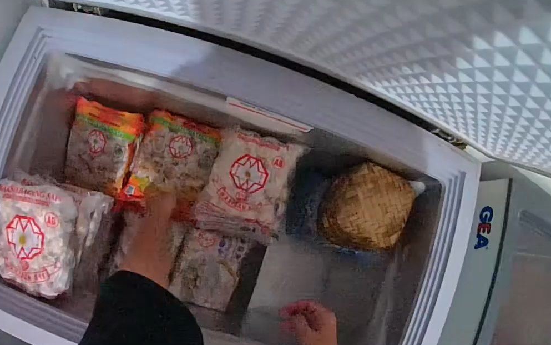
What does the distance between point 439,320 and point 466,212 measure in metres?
0.21

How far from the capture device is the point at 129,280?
1.189ft

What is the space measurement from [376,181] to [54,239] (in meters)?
0.56

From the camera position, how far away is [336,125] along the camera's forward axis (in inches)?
22.20

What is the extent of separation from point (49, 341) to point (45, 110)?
41.5cm

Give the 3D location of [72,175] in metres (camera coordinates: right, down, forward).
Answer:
(-0.464, -0.001, 0.687)

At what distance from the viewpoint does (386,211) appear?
0.62 m

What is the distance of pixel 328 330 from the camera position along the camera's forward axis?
1.515 ft

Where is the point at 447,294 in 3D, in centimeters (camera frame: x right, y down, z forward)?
(32.4, 21.3, 54.3)

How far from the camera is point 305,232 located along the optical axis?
2.947ft

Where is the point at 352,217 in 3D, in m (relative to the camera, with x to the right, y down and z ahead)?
(0.144, 0.081, 0.619)

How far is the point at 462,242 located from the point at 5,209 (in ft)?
2.59

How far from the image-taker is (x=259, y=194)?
2.115ft

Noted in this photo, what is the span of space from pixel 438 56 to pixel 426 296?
1.533ft

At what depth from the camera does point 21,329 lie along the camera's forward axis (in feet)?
1.16

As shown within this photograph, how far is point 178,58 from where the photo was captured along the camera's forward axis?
19.23 inches

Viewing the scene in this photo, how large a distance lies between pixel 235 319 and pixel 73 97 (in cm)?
66.4

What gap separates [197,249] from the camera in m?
0.77
